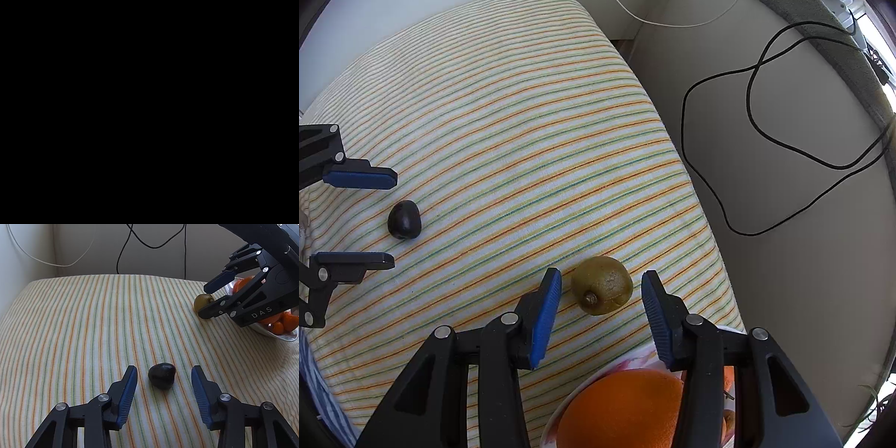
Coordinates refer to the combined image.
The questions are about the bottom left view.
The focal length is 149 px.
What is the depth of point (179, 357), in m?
0.158
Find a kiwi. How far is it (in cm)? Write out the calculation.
Position in the image: (201, 300)
Opposite edges: (193, 309), (210, 294)
Size in pixels = sqrt((210 - 193)**2 + (309 - 294)**2) = 23 px
Actual size ~ 3.3 cm
Distance from the camera = focal length * actual size / size in pixels = 149 * 3.3 / 23 = 21.4 cm
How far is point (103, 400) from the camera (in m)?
0.073
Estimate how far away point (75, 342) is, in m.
0.142
